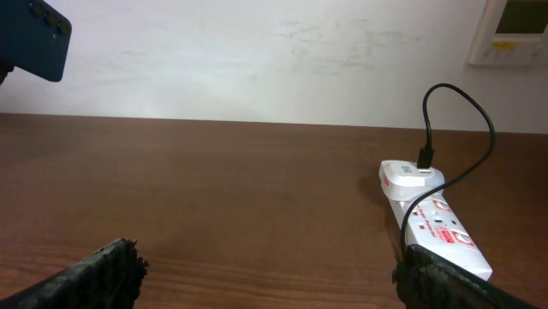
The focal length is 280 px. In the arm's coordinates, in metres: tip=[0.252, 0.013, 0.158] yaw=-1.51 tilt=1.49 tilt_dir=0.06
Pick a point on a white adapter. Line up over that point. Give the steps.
White adapter: pixel (437, 231)
Where the gripper would land: below the picture
Error right in the picture ≈ 0.179 m
Error up in the picture ≈ 0.158 m
Picture right, in the arm's axes = (cos(yaw), sin(yaw)) = (cos(-1.51), sin(-1.51)) = (0.061, -0.998)
Picture up, in the arm's axes = (-sin(yaw), cos(yaw)) = (0.998, 0.061)
Move = error right × picture right + error up × picture up = 0.179 × (0.061, -0.998) + 0.158 × (0.998, 0.061) = (0.169, -0.169) m
Goal = tip + move = (0.252, 0.013) + (0.169, -0.169) = (0.421, -0.156) m
Distance to move = √(0.169² + (-0.169)²) = 0.239 m
Lined up already (within 0.02 m)? 0.239 ≥ 0.02, so no
